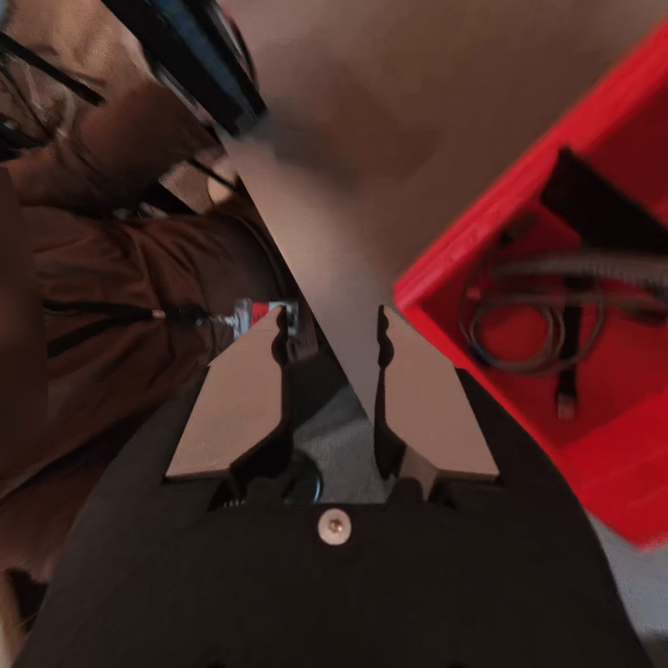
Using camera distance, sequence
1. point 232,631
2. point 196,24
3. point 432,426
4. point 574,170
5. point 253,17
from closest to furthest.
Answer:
point 232,631 → point 432,426 → point 574,170 → point 196,24 → point 253,17

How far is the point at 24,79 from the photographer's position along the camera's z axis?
1903mm

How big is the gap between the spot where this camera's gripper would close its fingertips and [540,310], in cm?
21.4

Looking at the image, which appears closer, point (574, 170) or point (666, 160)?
point (574, 170)

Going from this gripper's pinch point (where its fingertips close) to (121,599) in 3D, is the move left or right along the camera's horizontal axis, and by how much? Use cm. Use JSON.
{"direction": "left", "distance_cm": 3.1}

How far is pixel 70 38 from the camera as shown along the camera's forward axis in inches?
66.71

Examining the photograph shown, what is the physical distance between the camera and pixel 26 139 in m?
1.237

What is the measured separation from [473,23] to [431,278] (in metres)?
0.261

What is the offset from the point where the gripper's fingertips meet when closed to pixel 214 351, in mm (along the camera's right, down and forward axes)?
(-186, 41, 285)

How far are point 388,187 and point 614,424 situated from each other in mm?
303

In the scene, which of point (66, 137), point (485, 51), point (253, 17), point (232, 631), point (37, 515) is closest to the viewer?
point (232, 631)

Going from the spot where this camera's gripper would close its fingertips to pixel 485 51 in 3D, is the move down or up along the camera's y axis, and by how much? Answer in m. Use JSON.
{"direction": "up", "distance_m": 0.250}

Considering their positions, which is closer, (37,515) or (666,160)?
(666,160)

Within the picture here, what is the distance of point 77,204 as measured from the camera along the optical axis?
438 mm

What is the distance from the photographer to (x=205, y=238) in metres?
0.452

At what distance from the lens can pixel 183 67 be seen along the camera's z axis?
0.733 ft

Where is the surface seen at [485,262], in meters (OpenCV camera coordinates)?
(0.144, -0.068, 0.266)

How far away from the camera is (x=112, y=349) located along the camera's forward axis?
0.362m

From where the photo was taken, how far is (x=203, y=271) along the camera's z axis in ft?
1.423

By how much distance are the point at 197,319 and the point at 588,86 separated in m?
0.497

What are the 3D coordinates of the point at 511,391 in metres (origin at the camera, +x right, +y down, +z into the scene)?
(0.169, 0.055, 0.266)

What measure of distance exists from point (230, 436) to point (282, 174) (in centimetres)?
36.4

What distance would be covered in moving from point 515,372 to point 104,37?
2.610 m

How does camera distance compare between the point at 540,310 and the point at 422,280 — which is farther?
the point at 540,310

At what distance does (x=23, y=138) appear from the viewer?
48.35 inches

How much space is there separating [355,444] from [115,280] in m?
0.994

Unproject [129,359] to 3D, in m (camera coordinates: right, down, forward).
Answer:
(-0.272, 0.035, 0.374)
